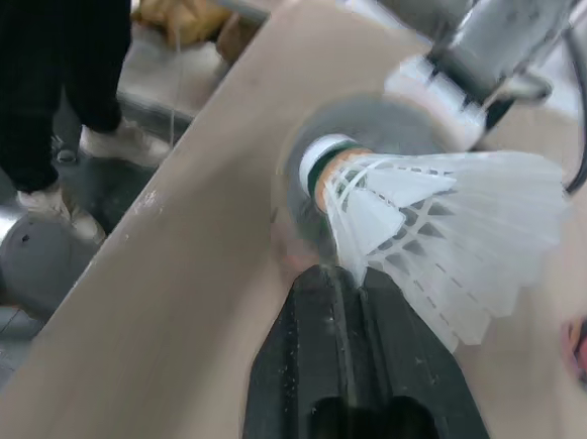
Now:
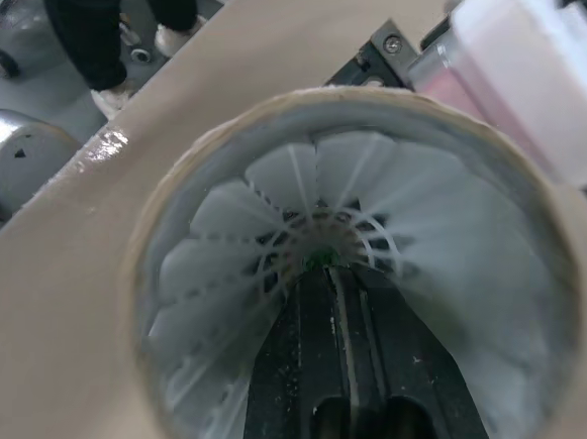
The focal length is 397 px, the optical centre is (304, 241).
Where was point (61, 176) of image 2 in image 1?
[114, 234]
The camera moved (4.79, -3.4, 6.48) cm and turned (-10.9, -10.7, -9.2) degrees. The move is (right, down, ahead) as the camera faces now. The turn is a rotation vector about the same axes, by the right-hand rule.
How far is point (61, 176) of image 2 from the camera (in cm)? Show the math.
Match in image 1: (114, 234)
Lens distortion: small
Without the rotation = (114, 234) rotated by (10.9, 10.7, 9.2) degrees = (204, 137)
Disparity in x = 204 − 61 = 143 px
Pixels from centre = 204 − 304 = -100 px
Depth = (focal length × move right − pixels from centre × move ahead) / disparity = (397 × 4.79 − (-100) × 6.48) / 143 = (1901.63 − (-648)) / 143 = 2549.63 / 143 = 17.8 cm
